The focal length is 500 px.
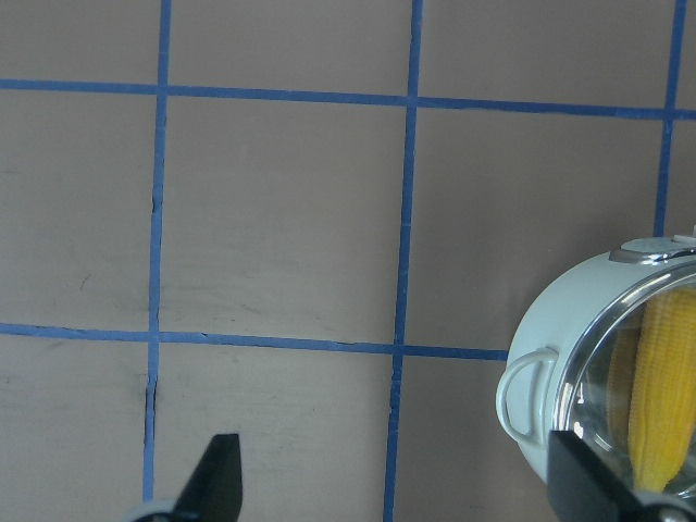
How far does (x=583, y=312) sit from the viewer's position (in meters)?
0.373

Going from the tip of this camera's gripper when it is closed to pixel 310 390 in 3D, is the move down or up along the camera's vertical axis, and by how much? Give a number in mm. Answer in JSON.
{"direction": "down", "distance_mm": 70}

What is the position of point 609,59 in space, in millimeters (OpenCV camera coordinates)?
(243, -190, 474)

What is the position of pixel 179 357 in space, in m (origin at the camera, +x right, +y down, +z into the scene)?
(-0.170, 0.096, 0.495)

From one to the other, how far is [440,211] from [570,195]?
124 millimetres

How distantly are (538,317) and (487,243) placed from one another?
9.3 centimetres

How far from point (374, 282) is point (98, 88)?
1.068 feet

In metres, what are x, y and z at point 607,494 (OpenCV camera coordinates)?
(0.056, 0.052, 0.111)

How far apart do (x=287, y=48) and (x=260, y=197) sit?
0.144m

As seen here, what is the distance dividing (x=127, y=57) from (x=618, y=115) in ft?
1.548

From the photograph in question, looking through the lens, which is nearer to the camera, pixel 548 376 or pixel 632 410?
pixel 548 376

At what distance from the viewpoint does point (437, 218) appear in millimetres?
484

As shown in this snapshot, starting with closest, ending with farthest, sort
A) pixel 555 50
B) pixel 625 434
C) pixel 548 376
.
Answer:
pixel 548 376 → pixel 625 434 → pixel 555 50

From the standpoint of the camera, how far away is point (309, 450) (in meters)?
0.496

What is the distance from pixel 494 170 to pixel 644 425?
257mm

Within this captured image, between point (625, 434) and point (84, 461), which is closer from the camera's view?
point (625, 434)

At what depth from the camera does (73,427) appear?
500 millimetres

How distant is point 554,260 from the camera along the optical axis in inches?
19.04

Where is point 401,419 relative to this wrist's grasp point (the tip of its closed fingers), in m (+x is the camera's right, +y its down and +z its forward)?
(0.036, 0.098, 0.333)

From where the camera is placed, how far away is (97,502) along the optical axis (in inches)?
19.82

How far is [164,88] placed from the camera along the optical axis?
48.3 centimetres

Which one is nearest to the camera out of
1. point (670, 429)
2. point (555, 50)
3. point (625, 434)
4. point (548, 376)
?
point (548, 376)

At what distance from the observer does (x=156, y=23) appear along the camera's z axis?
48.1 cm

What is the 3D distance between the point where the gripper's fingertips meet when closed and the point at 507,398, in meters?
0.292

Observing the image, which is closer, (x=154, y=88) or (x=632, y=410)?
(x=632, y=410)

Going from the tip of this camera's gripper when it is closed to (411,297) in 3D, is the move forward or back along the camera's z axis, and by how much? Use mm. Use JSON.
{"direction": "forward", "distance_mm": 327}

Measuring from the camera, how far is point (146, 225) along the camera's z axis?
0.490m
